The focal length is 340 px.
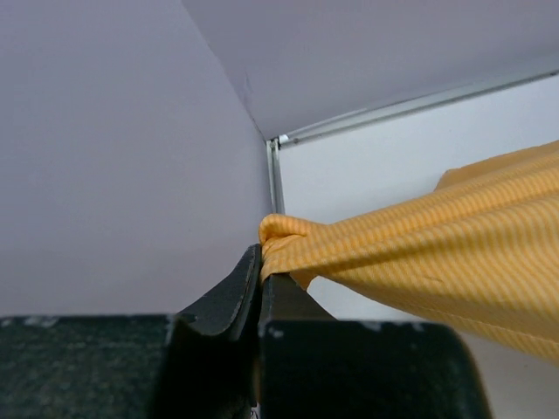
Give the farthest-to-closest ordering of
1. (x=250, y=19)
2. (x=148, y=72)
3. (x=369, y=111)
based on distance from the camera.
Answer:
(x=369, y=111), (x=250, y=19), (x=148, y=72)

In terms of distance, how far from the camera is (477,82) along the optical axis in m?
0.623

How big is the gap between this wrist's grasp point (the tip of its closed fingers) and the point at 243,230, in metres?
0.349

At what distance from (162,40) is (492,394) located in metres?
0.581

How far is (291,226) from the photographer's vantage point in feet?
0.477

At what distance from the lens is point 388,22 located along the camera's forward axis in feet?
1.649

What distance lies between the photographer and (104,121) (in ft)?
0.850

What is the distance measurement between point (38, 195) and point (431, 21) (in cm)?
55.7

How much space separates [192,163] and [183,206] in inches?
2.47

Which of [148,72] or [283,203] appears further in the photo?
[283,203]

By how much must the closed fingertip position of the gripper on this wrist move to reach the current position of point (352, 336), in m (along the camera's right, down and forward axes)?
(0.012, -0.006, -0.117)

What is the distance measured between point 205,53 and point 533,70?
0.566 m

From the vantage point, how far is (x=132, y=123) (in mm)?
294

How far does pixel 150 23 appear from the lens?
0.359 m

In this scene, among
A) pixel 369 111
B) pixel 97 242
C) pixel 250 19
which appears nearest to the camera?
pixel 97 242

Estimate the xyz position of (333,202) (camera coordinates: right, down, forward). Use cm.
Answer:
(9.9, -2.0, 61.3)

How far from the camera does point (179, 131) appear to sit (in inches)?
14.67

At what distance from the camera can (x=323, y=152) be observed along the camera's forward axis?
66.4cm

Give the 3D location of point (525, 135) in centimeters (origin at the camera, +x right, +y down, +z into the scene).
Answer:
(40.4, -12.7, 55.4)

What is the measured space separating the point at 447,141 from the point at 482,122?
68mm

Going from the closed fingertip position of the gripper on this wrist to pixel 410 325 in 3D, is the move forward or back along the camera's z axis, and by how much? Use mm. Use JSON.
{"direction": "back", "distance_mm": 116}

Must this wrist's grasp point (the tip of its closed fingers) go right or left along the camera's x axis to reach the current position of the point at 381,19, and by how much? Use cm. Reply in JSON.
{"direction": "right", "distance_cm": 15.7}

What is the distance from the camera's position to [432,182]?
0.569 meters

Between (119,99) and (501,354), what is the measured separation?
1.742 feet

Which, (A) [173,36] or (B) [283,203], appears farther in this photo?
(B) [283,203]

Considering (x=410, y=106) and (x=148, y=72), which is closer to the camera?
(x=148, y=72)

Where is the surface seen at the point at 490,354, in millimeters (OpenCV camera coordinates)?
(280, 186, 446)
